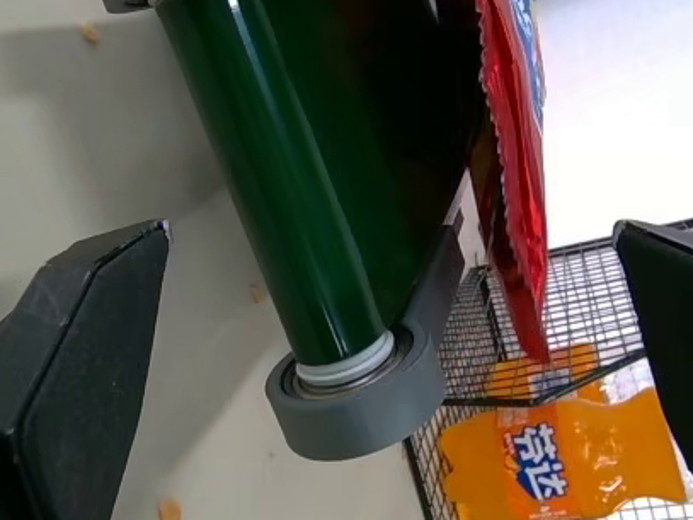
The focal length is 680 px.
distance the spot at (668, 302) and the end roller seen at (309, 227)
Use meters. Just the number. 0.067
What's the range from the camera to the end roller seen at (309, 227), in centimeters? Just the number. 13.5
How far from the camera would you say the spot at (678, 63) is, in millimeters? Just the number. 791
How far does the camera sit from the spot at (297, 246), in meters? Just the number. 0.135
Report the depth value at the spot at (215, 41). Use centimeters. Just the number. 12.4
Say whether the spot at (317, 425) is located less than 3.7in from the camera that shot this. no
